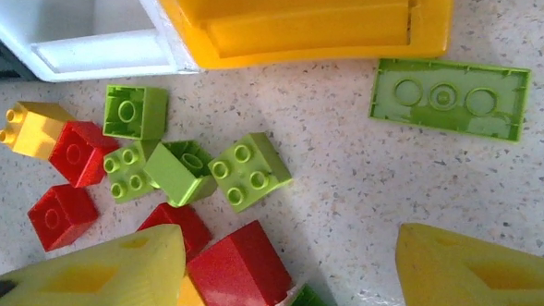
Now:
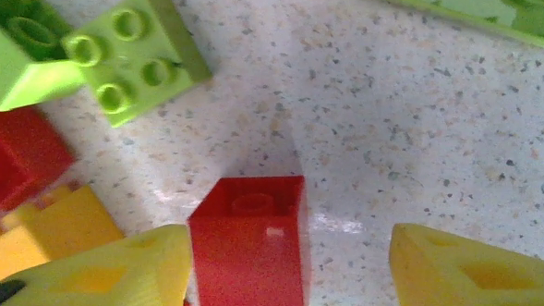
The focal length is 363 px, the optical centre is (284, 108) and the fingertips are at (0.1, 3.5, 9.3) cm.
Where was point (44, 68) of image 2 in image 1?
[200, 181]
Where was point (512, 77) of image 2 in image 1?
[490, 162]
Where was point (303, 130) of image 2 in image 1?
[353, 210]
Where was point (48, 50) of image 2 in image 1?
[200, 170]
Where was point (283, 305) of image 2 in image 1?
out of view
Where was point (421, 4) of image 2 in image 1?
[411, 123]
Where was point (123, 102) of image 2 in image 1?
[241, 198]
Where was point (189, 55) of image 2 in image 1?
[277, 166]
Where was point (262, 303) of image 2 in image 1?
out of view
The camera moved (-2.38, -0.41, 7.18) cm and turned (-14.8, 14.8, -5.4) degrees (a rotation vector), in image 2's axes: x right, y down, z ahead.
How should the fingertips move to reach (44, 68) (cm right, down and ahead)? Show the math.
Match in image 1: (200, 181)
Lens distortion: small
Without the rotation = (200, 181) rotated by (14.8, -14.8, 5.4) degrees = (92, 75)
Shift in x = 92 - 44 = 48 px
Pixels from centre = 92 - 284 = -192 px
Depth = (focal length · move right - pixels from centre · move ahead) / shift = (363 · (-2.38) - (-192) · 7.18) / 48 = (-863.94 - (-1378.56)) / 48 = 514.62 / 48 = 10.7 cm
Right of the camera = (x - centre x) · depth / focal length = (44 - 284) · 10.7 / 363 = -7.1 cm
Down from the camera = (y - centre y) · depth / focal length = (68 - 108) · 10.7 / 363 = -1.2 cm
From the fingertips = (right, down, depth) - fingertips = (-7.1, -1.2, 10.7) - (0.1, 3.5, 9.3) = (-7.2, -4.7, 1.4) cm
If I closed now, would that point be between the fingertips? no
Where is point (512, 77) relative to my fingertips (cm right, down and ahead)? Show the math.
Match in image 1: (490, 162)
Lens distortion: small
Without the rotation = (490, 162) rotated by (14.8, -14.8, 5.4) degrees = (377, 80)
Shift in x = 377 - 512 = -135 px
Pixels from centre = 377 - 284 = 93 px
Depth = (focal length · move right - pixels from centre · move ahead) / shift = (363 · (-2.38) - 93 · 7.18) / (-135) = (-863.94 - 667.74) / (-135) = -1531.68 / (-135) = 11.3 cm
Right of the camera = (x - centre x) · depth / focal length = (512 - 284) · 11.3 / 363 = 7.1 cm
Down from the camera = (y - centre y) · depth / focal length = (77 - 108) · 11.3 / 363 = -1.0 cm
From the fingertips = (right, down, depth) - fingertips = (7.1, -1.0, 11.3) - (0.1, 3.5, 9.3) = (7.0, -4.5, 2.0) cm
If I closed now, would that point be between the fingertips? no
